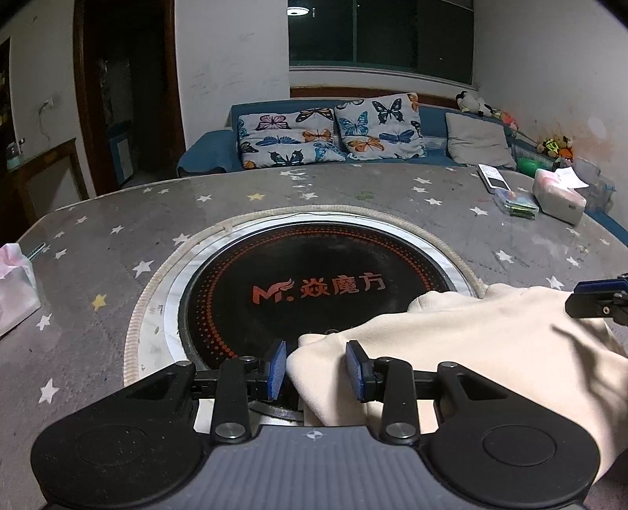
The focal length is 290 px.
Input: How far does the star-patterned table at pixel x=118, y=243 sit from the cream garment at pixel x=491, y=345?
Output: around 40.2 centimetres
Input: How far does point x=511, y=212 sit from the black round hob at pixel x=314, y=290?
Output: around 34.1 centimetres
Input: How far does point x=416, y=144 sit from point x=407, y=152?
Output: around 10.6 centimetres
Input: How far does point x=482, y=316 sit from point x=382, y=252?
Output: around 13.3 centimetres
